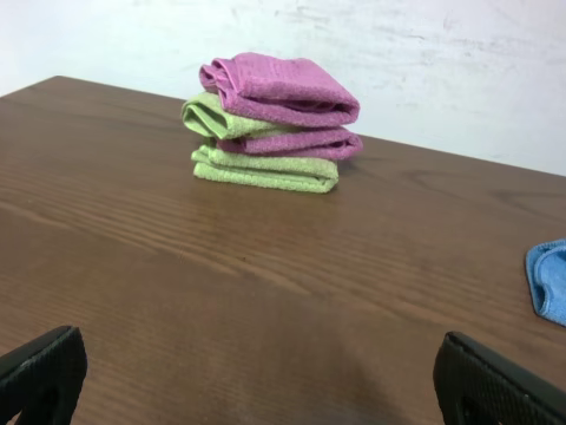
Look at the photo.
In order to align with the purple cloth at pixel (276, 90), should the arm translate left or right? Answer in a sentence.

To grasp the purple cloth at pixel (276, 90), the jaws have to slide right.

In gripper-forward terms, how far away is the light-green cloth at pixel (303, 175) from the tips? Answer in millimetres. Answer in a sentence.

Counting only the direction the gripper points, the light-green cloth at pixel (303, 175) is ahead of the jaw tips by 331 mm.

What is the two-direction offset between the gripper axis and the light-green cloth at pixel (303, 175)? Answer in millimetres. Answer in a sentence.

The alignment correction needed for the light-green cloth at pixel (303, 175) in the gripper's own frame is 50 mm to the right and 78 mm down.

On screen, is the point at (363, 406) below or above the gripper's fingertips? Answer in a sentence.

The point at (363, 406) appears below the gripper's fingertips in the photo.

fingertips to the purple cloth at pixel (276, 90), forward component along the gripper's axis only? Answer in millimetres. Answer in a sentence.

The approach depth from the fingertips to the purple cloth at pixel (276, 90) is about 312 mm.

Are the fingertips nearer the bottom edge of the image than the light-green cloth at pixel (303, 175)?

Yes.

